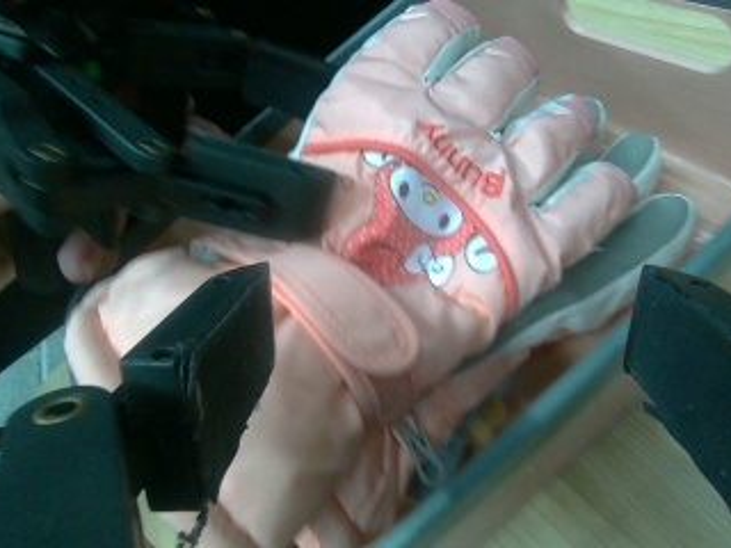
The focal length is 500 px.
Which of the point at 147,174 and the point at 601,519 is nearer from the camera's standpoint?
the point at 147,174

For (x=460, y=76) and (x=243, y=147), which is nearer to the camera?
(x=243, y=147)

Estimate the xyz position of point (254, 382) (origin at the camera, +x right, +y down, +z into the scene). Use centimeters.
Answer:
(-1.9, 1.9, 8.9)

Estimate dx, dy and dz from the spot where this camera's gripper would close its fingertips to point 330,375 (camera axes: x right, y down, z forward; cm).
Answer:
(-2.6, 2.1, 2.4)

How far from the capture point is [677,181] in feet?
0.71

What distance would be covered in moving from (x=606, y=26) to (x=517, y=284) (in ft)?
0.46

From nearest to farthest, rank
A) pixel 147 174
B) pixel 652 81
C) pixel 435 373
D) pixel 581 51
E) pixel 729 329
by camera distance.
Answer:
pixel 729 329 < pixel 147 174 < pixel 435 373 < pixel 652 81 < pixel 581 51

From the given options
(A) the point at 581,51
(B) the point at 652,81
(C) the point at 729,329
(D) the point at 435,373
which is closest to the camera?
(C) the point at 729,329

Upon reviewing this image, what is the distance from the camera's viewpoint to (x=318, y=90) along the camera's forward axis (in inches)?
8.27

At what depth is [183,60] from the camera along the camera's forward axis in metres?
0.18

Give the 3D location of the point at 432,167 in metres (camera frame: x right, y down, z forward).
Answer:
(0.021, -0.033, 0.152)

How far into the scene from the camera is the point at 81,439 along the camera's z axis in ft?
0.19

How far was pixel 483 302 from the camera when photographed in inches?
5.98

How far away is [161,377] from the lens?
65 millimetres

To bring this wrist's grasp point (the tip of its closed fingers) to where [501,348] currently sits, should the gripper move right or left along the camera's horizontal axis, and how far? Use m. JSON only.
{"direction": "right", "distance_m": 0.031}

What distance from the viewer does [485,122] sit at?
16.2 cm

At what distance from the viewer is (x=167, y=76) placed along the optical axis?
0.18 m

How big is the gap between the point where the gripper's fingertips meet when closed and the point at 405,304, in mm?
38

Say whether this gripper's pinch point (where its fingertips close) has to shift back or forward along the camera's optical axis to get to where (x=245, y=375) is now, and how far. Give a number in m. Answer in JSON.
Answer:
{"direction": "back", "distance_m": 0.027}

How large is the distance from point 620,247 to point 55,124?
0.18m

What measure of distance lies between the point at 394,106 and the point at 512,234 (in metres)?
0.06

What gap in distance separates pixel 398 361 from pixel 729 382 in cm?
8.5

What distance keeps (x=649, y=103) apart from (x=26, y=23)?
0.23 m

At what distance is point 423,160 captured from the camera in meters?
0.15

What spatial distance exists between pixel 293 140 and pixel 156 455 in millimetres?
201

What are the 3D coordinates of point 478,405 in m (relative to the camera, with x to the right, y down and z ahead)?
(0.042, 0.048, 0.179)

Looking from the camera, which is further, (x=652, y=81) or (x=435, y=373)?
(x=652, y=81)
